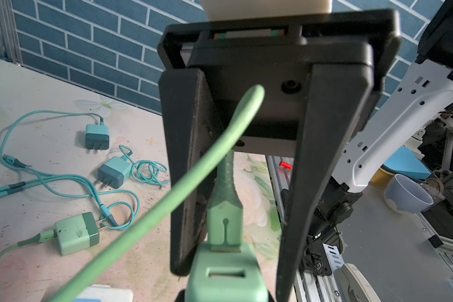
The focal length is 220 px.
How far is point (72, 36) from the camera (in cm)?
56.8
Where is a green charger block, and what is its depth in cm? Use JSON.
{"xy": [227, 294], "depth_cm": 6.7}
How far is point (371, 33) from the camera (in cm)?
8.8
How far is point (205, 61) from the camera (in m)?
0.095
